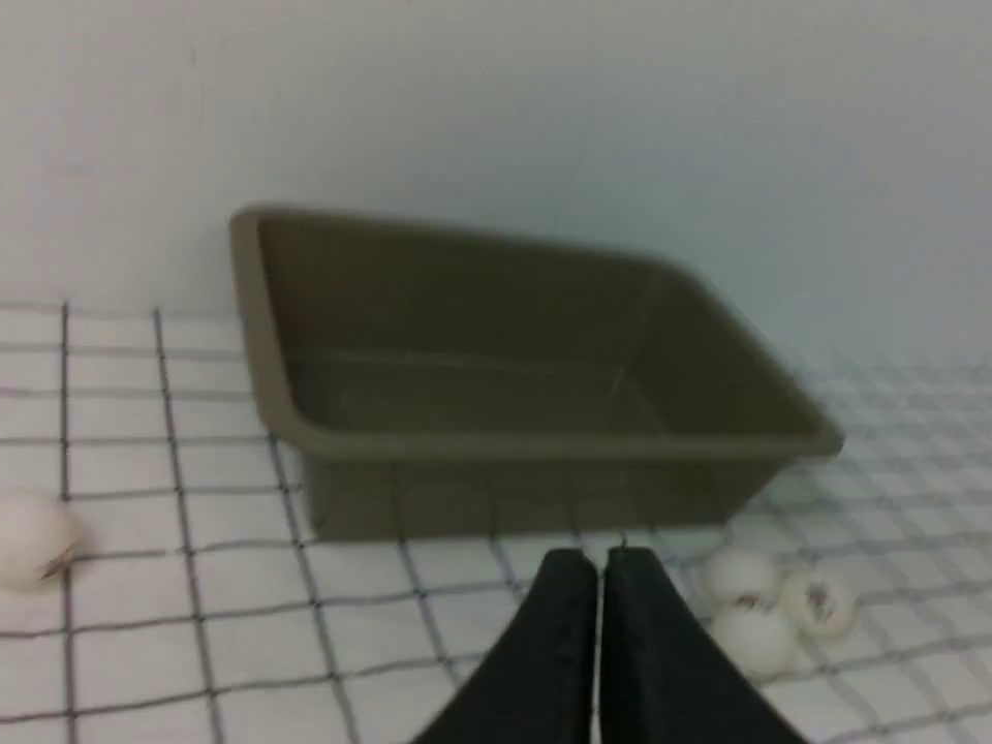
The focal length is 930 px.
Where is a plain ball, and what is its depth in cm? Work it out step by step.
Location: (25, 535)
Edges: (25, 494), (25, 590)
Size in pixels = 590 - 494 = 96 px
Actual size ~ 4.5 cm
Depth = focal length * actual size / size in pixels = 930 * 4.5 / 96 = 43.6 cm
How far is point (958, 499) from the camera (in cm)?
75.7
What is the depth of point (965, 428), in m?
0.889
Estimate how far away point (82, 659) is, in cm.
39.0
